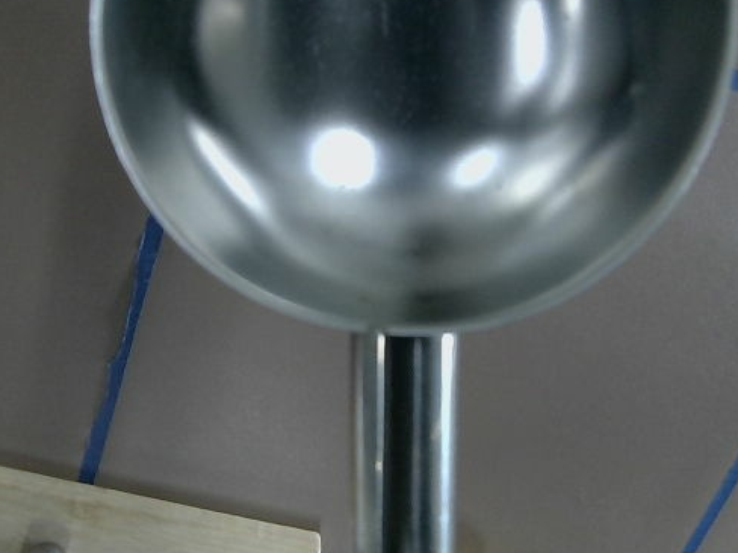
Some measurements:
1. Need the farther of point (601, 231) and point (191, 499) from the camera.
point (191, 499)
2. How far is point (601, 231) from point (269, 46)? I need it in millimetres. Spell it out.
fifty-eight millimetres
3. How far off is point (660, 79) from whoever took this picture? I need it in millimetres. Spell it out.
one hundred seven millimetres
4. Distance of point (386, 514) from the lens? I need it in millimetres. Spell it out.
eighty-three millimetres
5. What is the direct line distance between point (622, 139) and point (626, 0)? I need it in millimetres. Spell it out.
twenty-two millimetres
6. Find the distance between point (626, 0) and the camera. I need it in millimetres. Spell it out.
one hundred ten millimetres
